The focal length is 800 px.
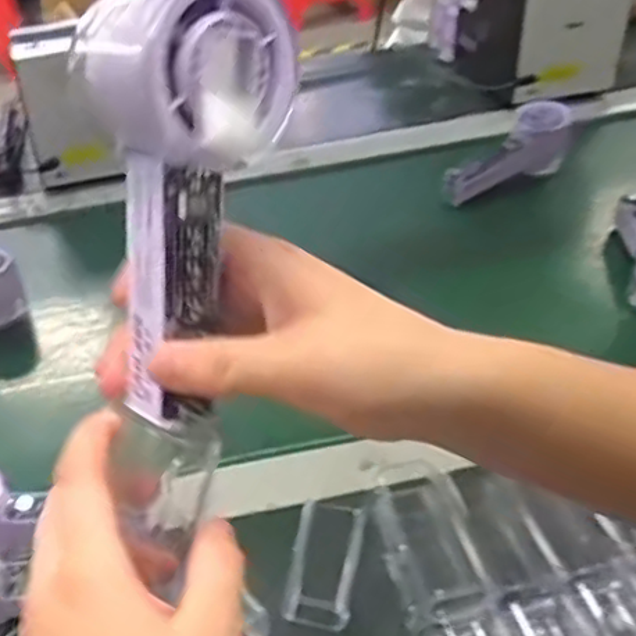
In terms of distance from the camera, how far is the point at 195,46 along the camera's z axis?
0.813 ft

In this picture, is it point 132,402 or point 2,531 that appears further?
point 2,531

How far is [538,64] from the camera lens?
1.037 meters

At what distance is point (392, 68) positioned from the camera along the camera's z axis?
1.269m

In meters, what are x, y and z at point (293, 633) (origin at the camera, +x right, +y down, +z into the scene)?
(-0.015, 0.195, 0.481)

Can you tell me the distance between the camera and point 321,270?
30.1 centimetres

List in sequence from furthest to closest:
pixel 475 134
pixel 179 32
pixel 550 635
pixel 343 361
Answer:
pixel 475 134
pixel 550 635
pixel 343 361
pixel 179 32

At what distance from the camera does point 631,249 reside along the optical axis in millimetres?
790

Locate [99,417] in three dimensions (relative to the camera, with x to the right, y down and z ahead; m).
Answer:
(-0.082, 0.037, 0.292)

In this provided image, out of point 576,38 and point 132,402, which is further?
point 576,38

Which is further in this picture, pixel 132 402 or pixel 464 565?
pixel 464 565

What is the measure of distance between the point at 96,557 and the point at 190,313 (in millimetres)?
92

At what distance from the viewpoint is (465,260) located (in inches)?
34.36

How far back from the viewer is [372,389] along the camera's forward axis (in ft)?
0.931

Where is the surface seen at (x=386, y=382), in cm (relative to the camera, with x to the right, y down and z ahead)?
(2.3, 2.3, 28.5)

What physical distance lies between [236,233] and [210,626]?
0.141 m

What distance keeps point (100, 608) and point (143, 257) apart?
0.122 meters

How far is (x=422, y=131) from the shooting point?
101.9 cm

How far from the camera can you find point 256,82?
0.265 m

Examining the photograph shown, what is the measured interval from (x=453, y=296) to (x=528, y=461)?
0.536 metres

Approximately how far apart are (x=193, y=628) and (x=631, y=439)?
0.647 feet

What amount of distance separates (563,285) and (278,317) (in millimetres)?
642

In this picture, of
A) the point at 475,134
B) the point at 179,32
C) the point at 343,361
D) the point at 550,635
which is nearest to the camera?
the point at 179,32
